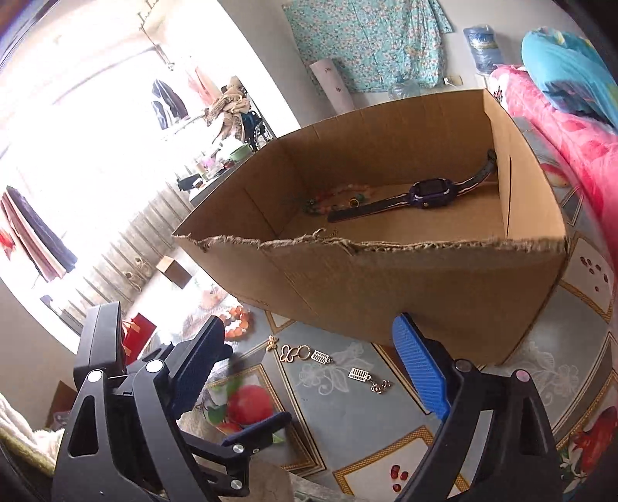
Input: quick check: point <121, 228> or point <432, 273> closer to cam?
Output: Point <432, 273>
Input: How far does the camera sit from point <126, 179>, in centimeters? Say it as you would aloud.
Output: One hundred eighty-five centimetres
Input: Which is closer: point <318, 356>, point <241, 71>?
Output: Point <318, 356>
